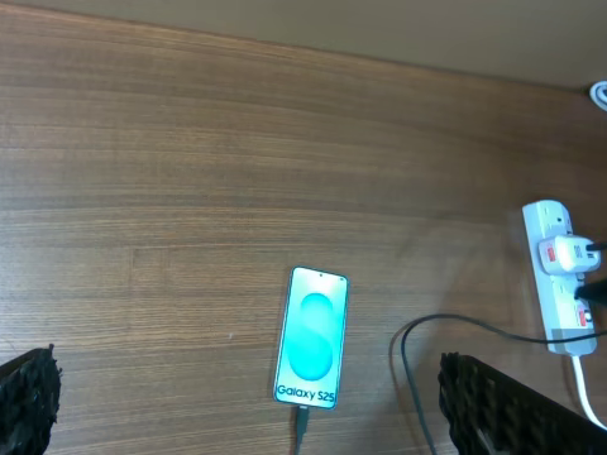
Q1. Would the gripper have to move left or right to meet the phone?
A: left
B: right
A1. B

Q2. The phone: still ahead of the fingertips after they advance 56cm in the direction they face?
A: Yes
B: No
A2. B

